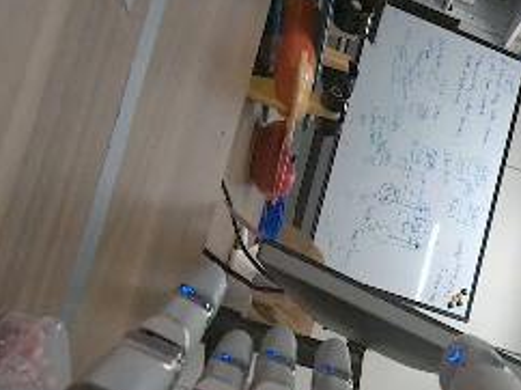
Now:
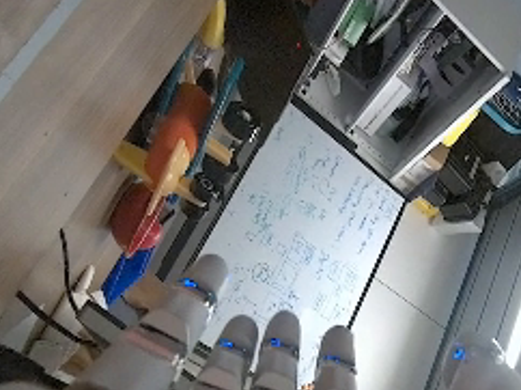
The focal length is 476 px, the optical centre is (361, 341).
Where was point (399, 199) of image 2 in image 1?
[518, 65]
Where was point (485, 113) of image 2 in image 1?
out of view
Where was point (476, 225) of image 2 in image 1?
out of view
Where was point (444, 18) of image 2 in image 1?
out of view
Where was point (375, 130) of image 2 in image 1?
out of view
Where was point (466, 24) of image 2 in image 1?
out of view
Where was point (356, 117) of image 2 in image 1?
out of view
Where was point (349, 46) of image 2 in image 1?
out of view
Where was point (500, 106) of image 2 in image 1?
out of view
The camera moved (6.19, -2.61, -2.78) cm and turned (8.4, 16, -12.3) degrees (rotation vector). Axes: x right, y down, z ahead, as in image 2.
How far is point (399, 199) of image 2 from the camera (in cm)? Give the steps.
In image 1: (518, 65)
Lens distortion: small, but non-square pixels can throw off triangulation
Depth by eye ≈ 223.9 cm
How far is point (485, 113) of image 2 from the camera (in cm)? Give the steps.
In image 1: out of view, so can't triangulate
Depth by eye ≈ 204.9 cm
